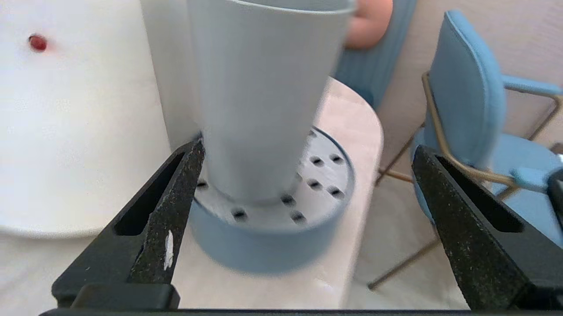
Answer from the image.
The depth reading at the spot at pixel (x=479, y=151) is 22.2 inches.
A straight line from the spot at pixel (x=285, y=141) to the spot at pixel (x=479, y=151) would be 21.9 inches long.
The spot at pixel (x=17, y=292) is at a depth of 7.2 inches.
